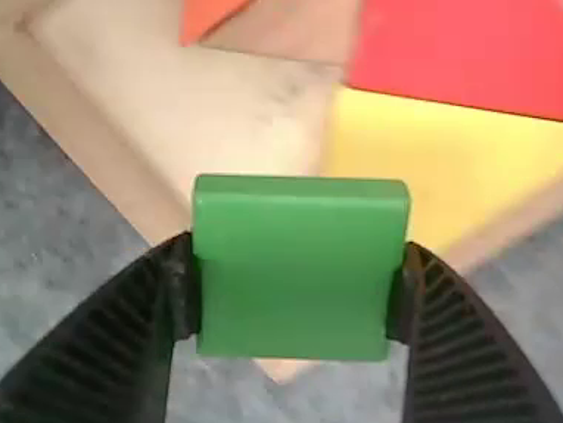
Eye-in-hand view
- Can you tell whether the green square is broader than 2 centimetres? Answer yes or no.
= yes
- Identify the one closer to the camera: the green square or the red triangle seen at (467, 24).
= green square
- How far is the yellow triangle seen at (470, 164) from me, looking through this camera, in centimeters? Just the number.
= 15.8
